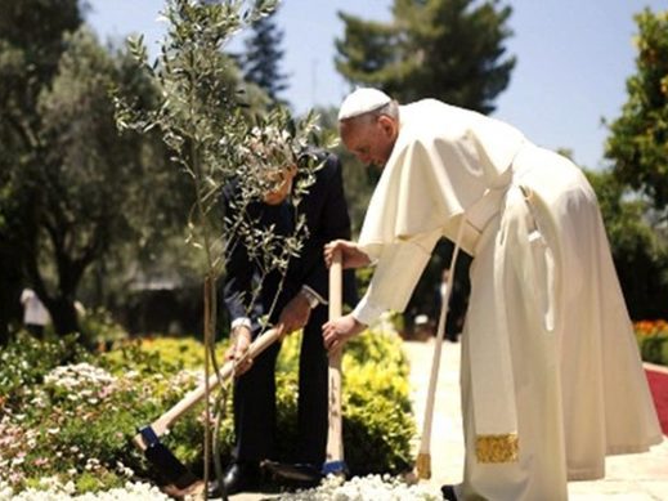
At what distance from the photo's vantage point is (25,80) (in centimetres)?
2222

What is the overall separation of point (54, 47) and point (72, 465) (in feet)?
64.1

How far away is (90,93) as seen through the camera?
21147 millimetres

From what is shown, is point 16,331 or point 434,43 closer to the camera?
point 16,331

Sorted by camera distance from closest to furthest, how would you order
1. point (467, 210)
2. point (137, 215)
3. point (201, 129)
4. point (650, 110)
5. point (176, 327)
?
1. point (201, 129)
2. point (467, 210)
3. point (650, 110)
4. point (137, 215)
5. point (176, 327)

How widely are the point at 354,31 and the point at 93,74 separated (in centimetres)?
1614

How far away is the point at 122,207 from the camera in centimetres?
2181

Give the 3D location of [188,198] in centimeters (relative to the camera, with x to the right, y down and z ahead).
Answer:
(-327, -116, 2232)

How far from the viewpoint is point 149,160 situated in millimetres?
21629

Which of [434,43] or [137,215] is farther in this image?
[434,43]

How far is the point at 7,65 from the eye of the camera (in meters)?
21.7

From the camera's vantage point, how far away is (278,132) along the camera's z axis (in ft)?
11.4

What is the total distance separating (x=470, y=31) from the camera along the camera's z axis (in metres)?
33.7

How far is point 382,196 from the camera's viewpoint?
3877mm

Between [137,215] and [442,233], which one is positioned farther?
[137,215]

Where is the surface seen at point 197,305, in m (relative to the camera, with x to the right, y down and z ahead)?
(-4.38, 1.78, 31.88)

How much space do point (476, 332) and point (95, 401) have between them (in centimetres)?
300

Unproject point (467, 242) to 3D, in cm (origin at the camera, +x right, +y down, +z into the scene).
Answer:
(53, -3, 392)

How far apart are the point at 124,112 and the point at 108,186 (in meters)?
18.4

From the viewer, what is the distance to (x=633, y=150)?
15012 mm

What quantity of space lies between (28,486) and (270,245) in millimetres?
1510

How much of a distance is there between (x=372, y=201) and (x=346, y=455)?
6.11 ft

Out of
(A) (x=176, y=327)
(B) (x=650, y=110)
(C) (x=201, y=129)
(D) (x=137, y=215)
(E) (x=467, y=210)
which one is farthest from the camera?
(A) (x=176, y=327)
